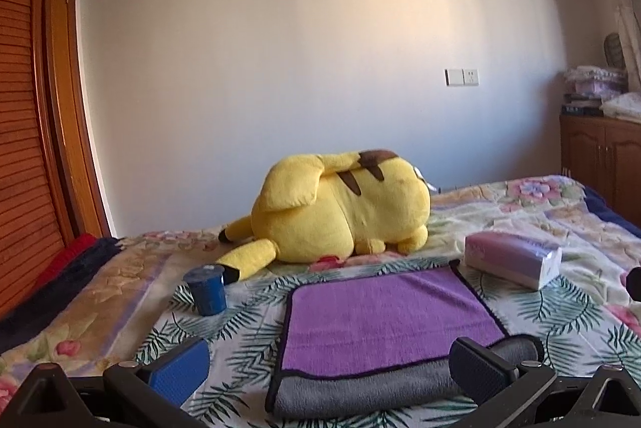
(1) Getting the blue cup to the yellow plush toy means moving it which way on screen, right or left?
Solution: right
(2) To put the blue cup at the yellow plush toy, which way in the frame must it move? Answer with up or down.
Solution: up
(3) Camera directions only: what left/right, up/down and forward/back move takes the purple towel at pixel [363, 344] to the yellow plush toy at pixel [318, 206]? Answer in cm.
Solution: left by 6.7, up by 20.8, forward by 29.2
